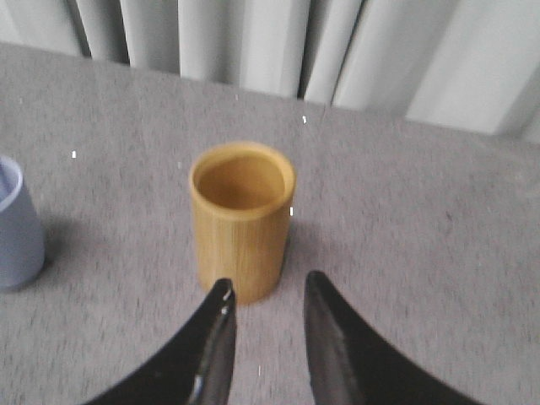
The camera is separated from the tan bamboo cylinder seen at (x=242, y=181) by 35.3 cm.
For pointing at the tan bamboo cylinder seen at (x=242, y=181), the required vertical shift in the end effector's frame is down.
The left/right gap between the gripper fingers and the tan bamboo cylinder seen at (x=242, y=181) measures 2.6 cm to the left.
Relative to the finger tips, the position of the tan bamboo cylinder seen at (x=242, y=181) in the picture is higher.
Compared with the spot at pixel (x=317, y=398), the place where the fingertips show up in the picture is higher.
